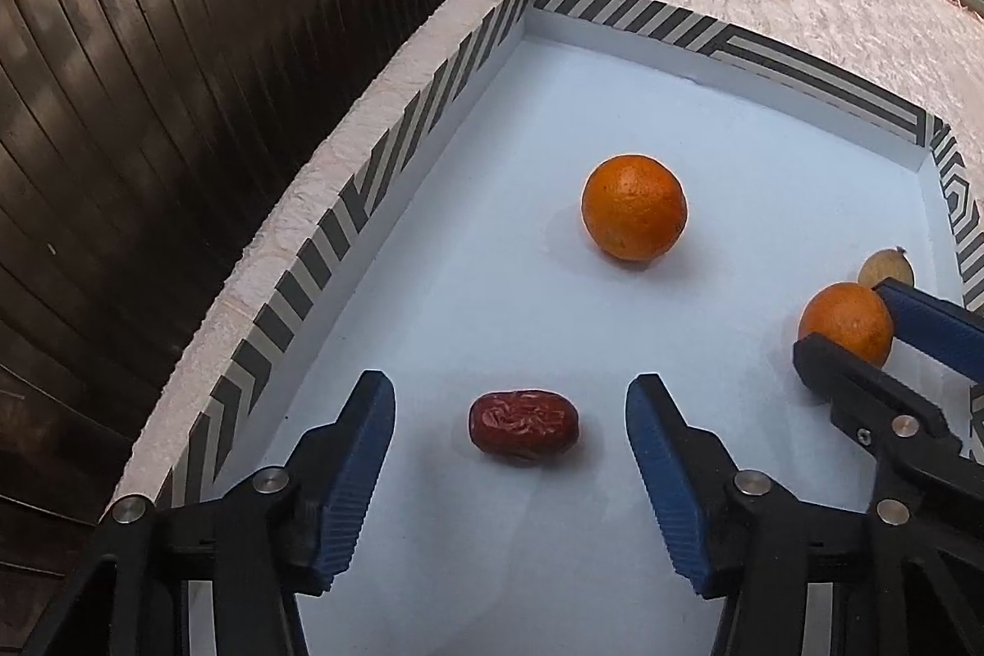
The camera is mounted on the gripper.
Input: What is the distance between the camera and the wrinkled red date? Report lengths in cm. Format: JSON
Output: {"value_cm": 12.2}
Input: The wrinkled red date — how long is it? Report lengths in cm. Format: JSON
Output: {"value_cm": 2.8}
